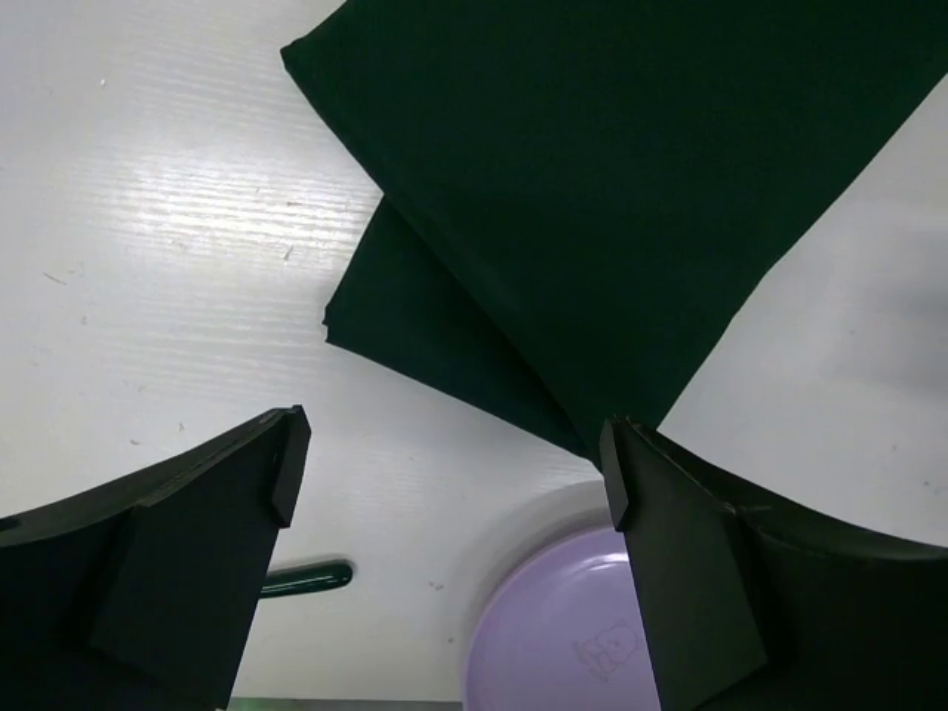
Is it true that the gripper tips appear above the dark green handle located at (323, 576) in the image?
yes
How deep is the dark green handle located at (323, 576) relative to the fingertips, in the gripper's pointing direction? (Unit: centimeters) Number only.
3.4
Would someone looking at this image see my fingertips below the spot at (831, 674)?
no
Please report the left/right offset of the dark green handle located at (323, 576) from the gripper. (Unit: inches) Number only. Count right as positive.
-3.2
